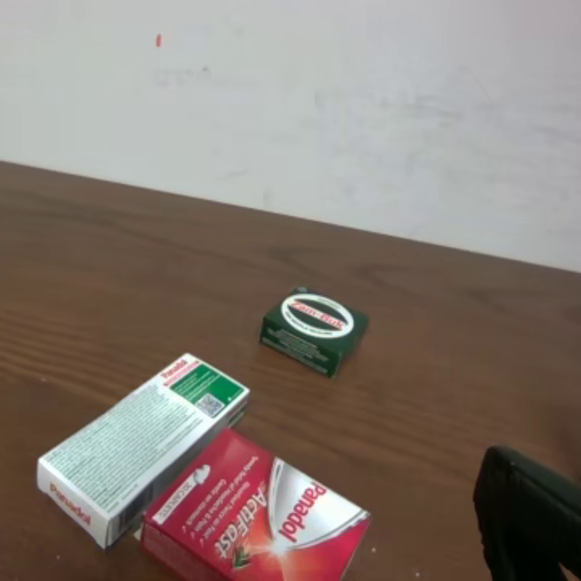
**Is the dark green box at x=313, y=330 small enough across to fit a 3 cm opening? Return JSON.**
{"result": false}

